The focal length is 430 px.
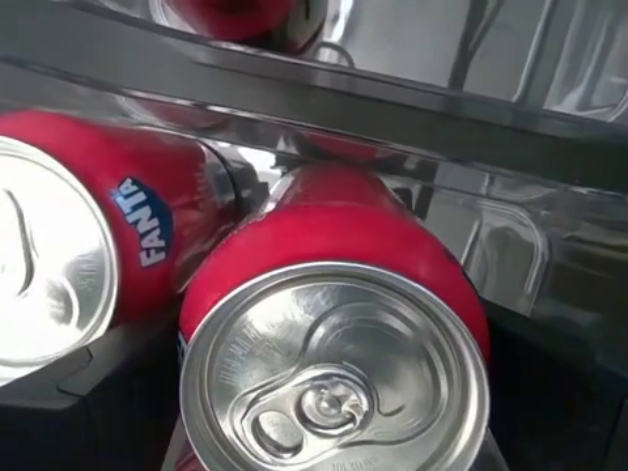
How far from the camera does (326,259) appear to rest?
0.223ft

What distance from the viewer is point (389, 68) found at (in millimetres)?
198

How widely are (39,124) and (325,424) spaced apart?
80mm

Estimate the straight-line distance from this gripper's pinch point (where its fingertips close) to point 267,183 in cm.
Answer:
9.2

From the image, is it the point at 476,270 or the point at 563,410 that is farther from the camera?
the point at 476,270

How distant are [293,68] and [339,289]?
74 mm

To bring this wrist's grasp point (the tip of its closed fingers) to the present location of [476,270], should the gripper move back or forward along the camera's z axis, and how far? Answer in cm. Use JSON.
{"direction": "forward", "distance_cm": 10.5}

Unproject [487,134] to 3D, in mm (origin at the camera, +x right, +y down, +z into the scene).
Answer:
(48, -28, 120)

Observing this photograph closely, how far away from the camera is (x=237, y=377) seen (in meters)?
0.071

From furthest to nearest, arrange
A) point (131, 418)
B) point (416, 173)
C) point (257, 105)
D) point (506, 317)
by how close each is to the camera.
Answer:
point (416, 173)
point (257, 105)
point (506, 317)
point (131, 418)

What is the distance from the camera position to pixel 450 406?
7.1 centimetres

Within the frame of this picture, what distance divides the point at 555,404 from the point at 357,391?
0.117 ft

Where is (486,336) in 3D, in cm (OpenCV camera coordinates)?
(3.1, 1.8, 7.7)

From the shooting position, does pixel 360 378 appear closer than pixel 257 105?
Yes

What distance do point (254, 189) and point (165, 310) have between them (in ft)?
0.346

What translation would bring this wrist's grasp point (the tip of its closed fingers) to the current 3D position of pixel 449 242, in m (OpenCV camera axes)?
(0.062, -0.016, 0.103)

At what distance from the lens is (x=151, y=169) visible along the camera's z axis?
97 millimetres

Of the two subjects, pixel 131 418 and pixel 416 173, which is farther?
pixel 416 173

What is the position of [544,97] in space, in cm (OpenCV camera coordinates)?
(10.7, -6.4, 20.2)

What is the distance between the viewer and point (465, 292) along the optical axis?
76 millimetres

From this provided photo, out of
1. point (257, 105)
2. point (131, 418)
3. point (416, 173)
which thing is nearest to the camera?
point (131, 418)

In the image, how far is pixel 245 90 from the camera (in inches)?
4.66

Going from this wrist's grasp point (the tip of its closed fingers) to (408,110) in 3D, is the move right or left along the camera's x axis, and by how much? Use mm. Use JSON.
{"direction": "right", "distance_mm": 21}

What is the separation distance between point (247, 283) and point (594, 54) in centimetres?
21.1

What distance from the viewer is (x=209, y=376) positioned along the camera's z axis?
0.233 ft

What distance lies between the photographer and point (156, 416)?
0.077m
